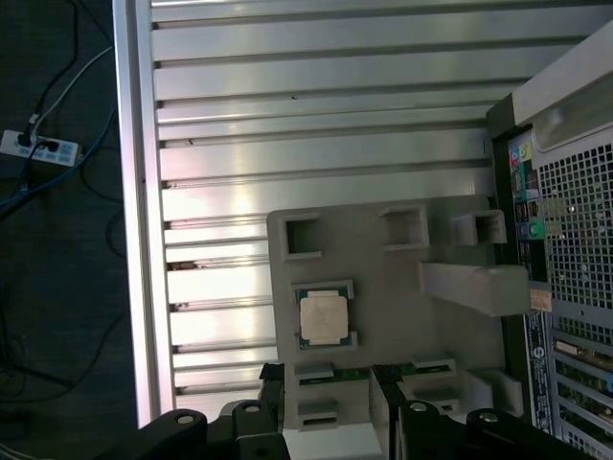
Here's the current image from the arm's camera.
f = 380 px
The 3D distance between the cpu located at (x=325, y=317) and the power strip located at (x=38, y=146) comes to 122.5 cm.
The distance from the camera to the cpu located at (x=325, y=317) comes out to 34.5 cm.
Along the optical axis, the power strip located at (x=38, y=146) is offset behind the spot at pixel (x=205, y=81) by 78.7 cm.
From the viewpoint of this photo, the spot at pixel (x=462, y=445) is 9.5 cm away.
